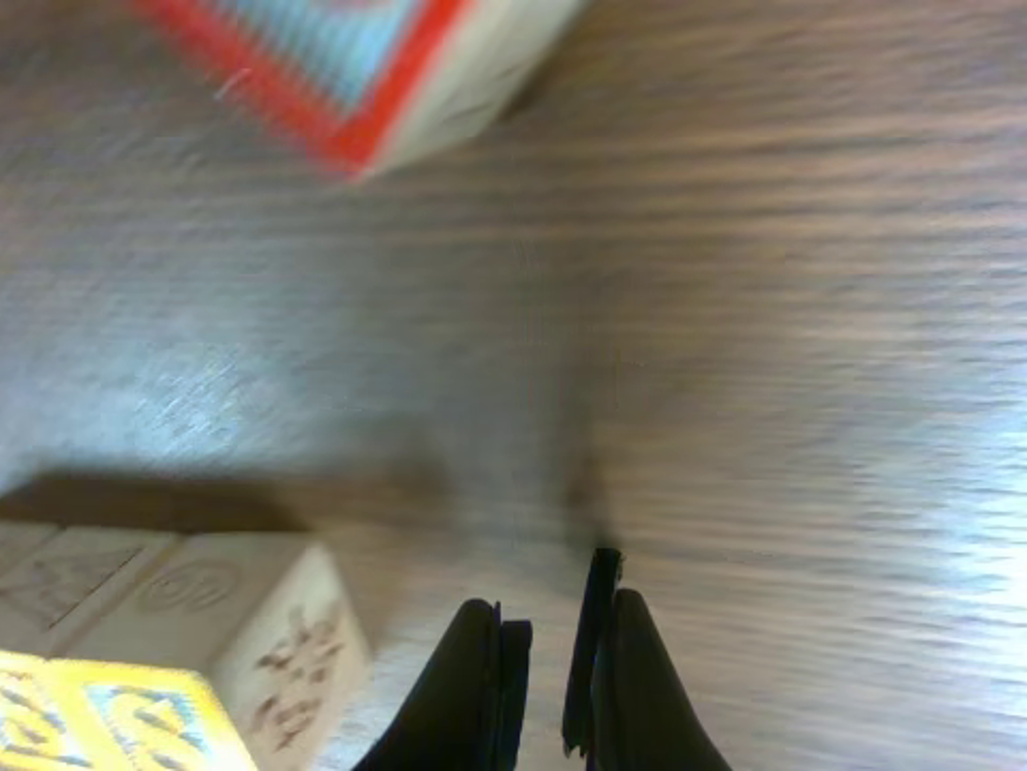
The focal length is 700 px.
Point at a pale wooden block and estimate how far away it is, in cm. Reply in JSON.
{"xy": [215, 675], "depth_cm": 9.7}
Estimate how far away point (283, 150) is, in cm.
8.9
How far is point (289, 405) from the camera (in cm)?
10.6
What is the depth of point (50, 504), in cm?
13.7
